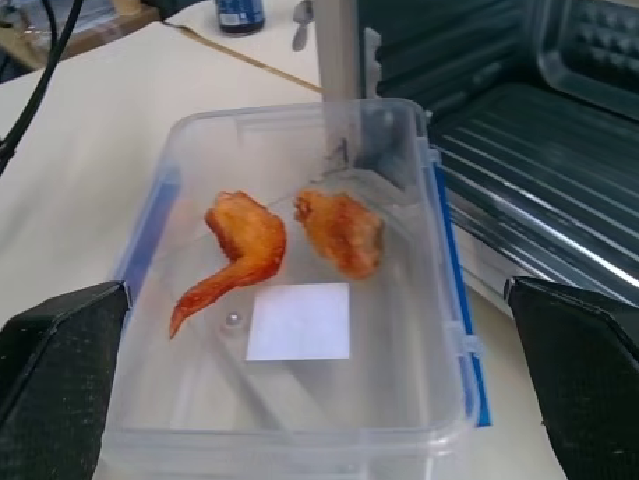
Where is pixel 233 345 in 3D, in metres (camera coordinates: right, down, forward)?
(-0.047, 0.057, 0.298)

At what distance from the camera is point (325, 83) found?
335mm

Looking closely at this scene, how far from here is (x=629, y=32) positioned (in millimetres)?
365

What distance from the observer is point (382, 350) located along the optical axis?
0.29m

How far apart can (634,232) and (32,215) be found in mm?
403

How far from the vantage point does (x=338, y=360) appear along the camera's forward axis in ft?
0.94

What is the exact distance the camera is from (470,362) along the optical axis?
19.5 centimetres

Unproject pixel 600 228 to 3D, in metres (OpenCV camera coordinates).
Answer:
(0.148, -0.006, 0.296)

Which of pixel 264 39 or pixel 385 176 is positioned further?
pixel 264 39

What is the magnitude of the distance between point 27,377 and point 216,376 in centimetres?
22.9

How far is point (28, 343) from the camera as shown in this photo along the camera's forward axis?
0.222ft

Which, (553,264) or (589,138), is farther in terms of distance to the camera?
(589,138)

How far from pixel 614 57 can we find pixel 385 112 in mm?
163

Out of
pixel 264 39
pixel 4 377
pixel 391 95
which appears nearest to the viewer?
pixel 4 377

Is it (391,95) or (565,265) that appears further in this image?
(391,95)

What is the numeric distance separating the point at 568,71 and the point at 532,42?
3.4cm

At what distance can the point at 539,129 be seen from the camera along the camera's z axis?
37.0 cm

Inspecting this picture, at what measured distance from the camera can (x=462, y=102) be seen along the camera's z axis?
15.42 inches

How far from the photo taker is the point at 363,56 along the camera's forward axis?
32.4cm

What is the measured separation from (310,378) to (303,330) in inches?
1.19

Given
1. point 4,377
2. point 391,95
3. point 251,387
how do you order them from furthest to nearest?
point 391,95 > point 251,387 > point 4,377

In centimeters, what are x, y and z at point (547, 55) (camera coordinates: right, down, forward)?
(16.3, -13.2, 40.4)

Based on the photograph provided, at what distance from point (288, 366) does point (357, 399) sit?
0.04 meters
